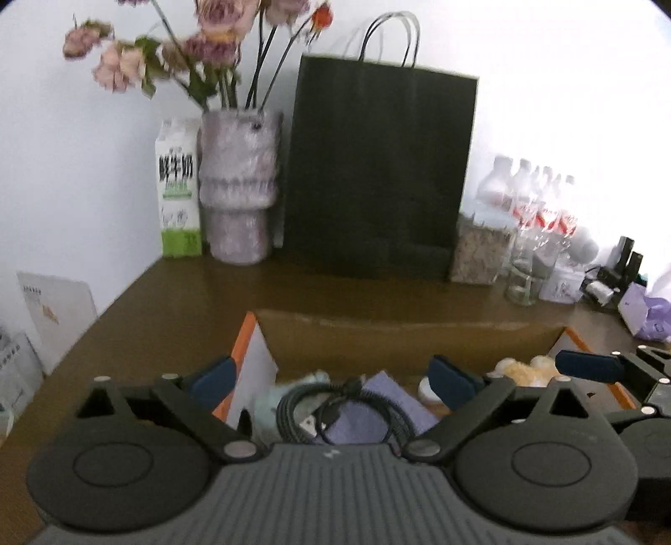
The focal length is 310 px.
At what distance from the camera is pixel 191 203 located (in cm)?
46.8

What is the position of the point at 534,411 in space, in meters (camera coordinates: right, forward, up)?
(0.053, 0.065, -0.035)

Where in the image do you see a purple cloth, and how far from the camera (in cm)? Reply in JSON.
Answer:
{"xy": [378, 419], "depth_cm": 19.1}

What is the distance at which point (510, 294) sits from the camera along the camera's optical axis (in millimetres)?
472

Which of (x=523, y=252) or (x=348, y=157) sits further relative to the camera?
(x=523, y=252)

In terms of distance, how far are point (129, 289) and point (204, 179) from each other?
0.202 m

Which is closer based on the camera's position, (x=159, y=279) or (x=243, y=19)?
(x=243, y=19)

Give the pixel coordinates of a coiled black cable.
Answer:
[336, 413]

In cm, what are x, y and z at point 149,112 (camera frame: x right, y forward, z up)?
(-36.0, 47.2, 33.0)

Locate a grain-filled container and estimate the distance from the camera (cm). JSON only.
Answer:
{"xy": [478, 256], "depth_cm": 47.3}

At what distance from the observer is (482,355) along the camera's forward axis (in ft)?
0.936

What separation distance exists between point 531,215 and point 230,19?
56.5 cm

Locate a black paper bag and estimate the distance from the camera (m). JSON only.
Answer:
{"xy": [378, 168], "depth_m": 0.416}

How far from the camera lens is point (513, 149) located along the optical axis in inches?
19.11

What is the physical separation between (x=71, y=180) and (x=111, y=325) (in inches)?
19.87

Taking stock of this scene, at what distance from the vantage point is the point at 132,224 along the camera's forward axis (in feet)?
1.913

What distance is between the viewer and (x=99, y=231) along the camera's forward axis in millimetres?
590

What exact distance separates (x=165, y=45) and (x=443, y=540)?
56.6 cm

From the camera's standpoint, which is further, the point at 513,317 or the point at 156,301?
the point at 513,317

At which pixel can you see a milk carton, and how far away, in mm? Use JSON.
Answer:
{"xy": [178, 189], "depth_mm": 451}

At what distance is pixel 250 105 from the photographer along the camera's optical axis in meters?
0.379

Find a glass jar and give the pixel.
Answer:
[522, 281]

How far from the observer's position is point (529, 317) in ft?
1.398
